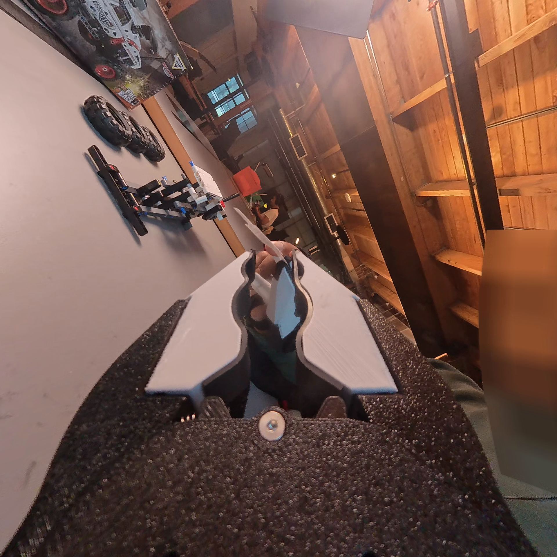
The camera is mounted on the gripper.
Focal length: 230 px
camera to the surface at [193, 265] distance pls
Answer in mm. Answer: ~360 millimeters.
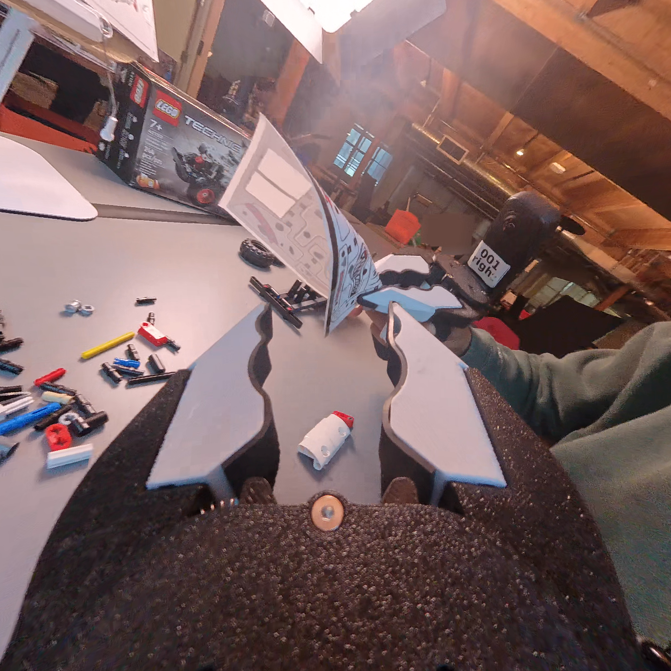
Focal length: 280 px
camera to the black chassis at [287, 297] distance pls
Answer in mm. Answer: ~409 millimeters.
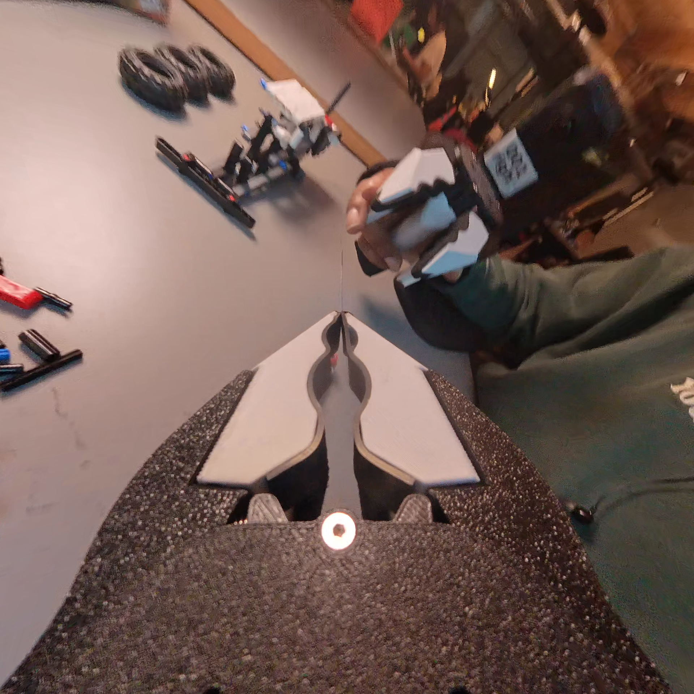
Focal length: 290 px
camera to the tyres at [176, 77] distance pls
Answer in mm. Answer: ~287 millimeters.
